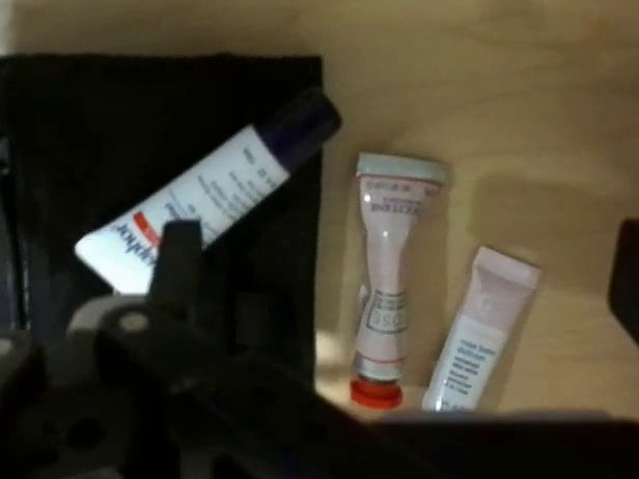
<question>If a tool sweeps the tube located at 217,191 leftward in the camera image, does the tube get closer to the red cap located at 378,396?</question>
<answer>No</answer>
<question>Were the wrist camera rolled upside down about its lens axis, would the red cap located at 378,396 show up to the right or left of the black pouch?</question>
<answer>Left</answer>
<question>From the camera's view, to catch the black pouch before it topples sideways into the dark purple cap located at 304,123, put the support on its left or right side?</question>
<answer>Right</answer>
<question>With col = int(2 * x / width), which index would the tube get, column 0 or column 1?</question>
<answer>Column 0</answer>
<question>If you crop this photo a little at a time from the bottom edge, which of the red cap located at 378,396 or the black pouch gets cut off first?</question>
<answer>The red cap</answer>
